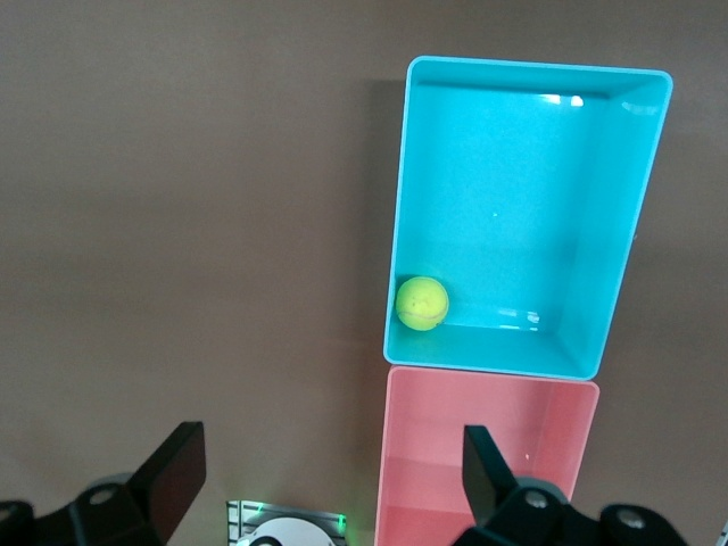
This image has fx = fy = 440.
**Question:** From where this photo was taken, how far away is the blue bin at 512,342 (millimeters)?
**Answer:** 554 mm

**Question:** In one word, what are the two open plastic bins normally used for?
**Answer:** Storage

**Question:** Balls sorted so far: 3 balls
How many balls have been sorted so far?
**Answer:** 3 balls

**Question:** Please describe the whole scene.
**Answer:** Two open plastic bins sit end to end on a plain brownish-grey surface, and a ball rests in a corner of one of them. Black gripper fingers reach in from the bottom of the view, with a white rounded part and a striped panel between them.

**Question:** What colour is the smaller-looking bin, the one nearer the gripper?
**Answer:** It is pink.

**Question:** Of the two, point 527,390 and point 708,44, which one is farther back?
**Answer:** point 527,390

**Question:** Can you tell how far point 626,399 is from the camera (millimeters)?
**Answer:** 605 mm

